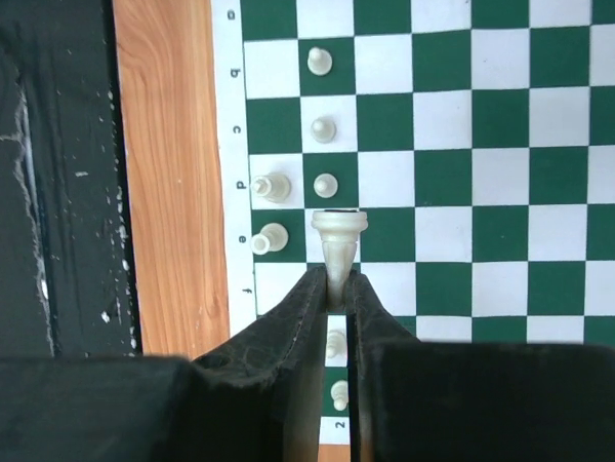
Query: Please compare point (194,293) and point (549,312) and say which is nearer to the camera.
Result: point (549,312)
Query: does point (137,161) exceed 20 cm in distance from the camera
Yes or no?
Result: yes
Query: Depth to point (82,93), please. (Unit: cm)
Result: 32.3 cm
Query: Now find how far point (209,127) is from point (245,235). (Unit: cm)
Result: 7.7 cm
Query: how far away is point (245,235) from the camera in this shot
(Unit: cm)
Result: 31.1 cm
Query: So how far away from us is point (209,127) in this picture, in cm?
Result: 30.9 cm
